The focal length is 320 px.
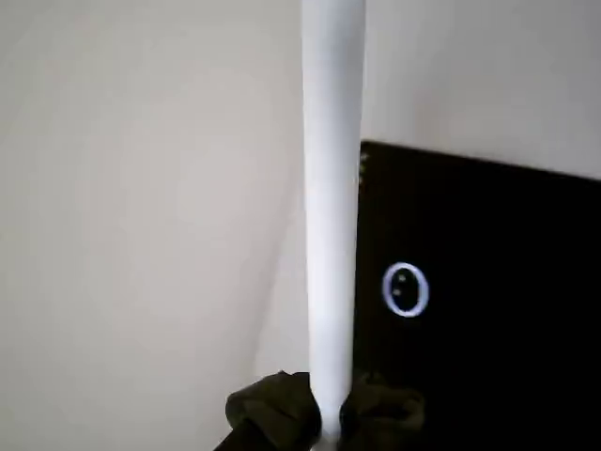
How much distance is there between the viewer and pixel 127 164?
1.415 ft

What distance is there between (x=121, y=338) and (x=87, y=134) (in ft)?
0.98

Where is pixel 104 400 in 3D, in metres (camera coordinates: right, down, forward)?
(-0.279, 0.253, 0.538)

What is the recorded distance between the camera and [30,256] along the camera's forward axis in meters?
0.46

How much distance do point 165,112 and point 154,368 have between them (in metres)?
0.39

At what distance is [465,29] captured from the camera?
201 millimetres

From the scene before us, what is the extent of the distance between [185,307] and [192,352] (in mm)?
82

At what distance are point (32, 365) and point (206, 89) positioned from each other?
0.49m

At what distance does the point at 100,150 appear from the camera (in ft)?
1.39

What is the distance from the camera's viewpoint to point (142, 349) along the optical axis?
51.8 cm

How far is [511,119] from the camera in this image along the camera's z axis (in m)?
0.18

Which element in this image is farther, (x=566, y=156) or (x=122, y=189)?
(x=122, y=189)

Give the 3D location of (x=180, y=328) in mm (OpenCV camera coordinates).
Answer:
(-147, 129, 513)

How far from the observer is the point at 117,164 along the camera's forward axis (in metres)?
0.43

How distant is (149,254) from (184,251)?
0.161 ft

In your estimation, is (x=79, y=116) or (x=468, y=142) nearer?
(x=468, y=142)

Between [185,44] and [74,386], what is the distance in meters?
0.53

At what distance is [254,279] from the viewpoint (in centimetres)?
49.6

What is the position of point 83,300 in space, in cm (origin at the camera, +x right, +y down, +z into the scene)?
(-28.1, 7.8, 48.1)

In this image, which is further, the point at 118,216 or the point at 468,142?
the point at 118,216

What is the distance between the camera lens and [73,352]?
1.658ft
